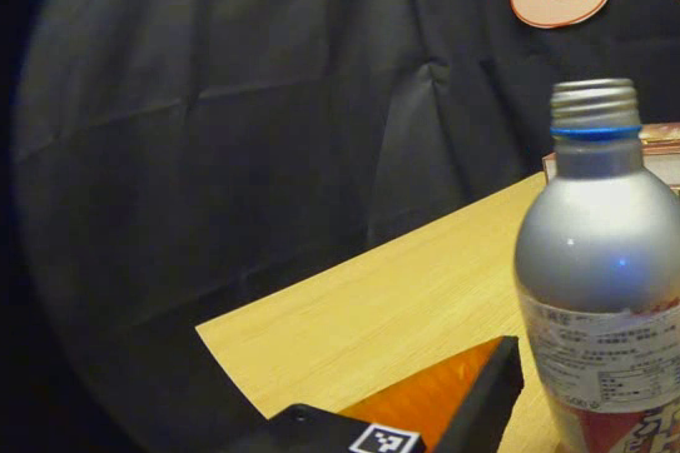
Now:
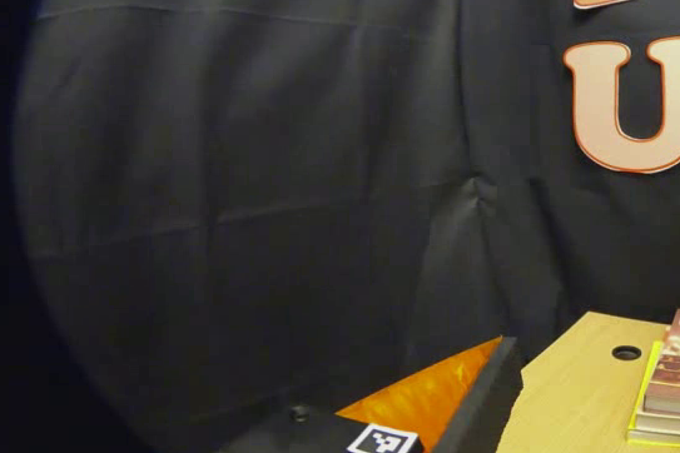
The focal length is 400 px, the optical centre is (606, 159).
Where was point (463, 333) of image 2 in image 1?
[425, 209]
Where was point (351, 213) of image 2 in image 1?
[317, 91]
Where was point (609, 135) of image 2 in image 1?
out of view
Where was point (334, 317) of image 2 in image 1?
[301, 188]
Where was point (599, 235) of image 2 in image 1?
[540, 94]
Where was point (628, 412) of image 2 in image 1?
hidden
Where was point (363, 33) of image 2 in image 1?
out of view
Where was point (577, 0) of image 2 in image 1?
out of view
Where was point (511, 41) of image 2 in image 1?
out of view
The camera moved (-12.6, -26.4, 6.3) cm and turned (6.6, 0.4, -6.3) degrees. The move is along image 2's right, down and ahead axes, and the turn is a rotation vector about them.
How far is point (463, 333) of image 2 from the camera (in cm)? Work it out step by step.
Match in image 1: (425, 209)
Lens distortion: too large to triangulate
Estimated depth: about 82.0 cm
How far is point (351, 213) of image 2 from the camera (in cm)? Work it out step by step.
Match in image 1: (317, 91)
Lens distortion: too large to triangulate
Estimated depth: about 62.8 cm
